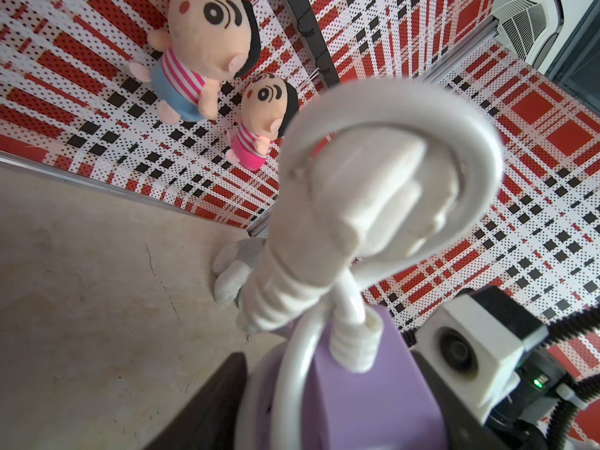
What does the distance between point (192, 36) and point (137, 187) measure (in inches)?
14.73

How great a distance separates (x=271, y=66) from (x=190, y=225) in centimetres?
37.7

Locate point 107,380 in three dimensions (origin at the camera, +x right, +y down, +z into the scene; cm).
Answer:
(-22.1, 17.0, 31.8)

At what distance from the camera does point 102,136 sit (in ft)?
1.562

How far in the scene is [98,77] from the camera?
40.2cm

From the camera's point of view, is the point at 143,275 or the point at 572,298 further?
the point at 572,298

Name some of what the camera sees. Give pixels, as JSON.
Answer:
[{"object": "plug", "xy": [380, 187]}]

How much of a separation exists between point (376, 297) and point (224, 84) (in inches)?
24.14

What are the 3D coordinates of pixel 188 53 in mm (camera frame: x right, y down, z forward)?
(-137, -201, 328)

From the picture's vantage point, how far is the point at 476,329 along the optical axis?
4.01 inches

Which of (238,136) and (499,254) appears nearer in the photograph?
(238,136)

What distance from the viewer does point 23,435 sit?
0.817 feet

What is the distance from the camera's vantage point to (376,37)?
0.544 meters

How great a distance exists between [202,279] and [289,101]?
37.5cm

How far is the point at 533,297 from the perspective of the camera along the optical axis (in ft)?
1.814

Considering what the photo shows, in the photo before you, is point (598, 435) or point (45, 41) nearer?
point (45, 41)

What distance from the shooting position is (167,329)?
1.368ft

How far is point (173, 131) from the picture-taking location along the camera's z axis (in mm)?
526
